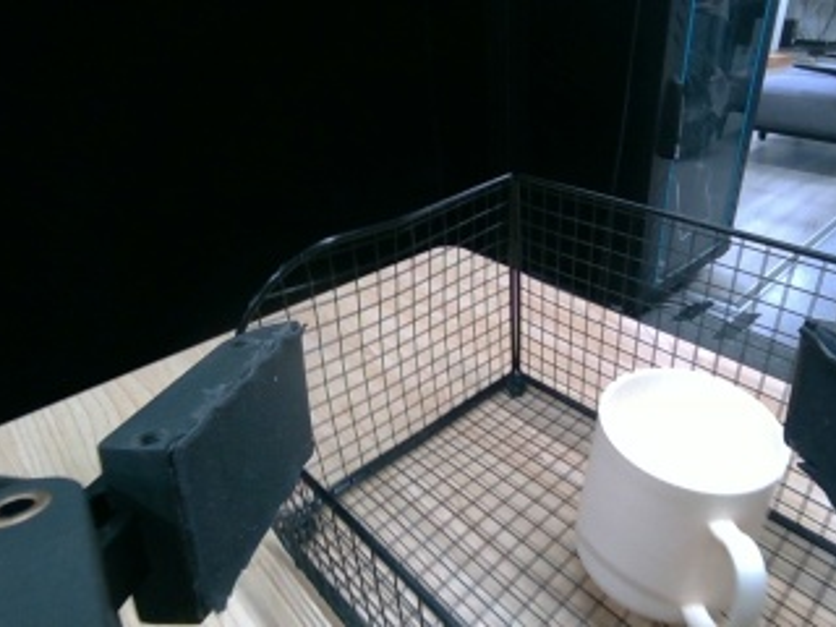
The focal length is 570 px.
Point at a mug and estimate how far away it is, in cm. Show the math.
Location: (688, 463)
Edge pixels: (587, 479), (767, 512)
Span in the image = √((767 - 587)² + (512 - 479)²) = 183 px
Real span ≈ 7.4 cm
Depth = focal length · real span / span in the image = 570 · 7.4 / 183 = 23.0 cm
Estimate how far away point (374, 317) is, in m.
0.53
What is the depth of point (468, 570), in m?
0.30
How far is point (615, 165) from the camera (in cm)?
130.5
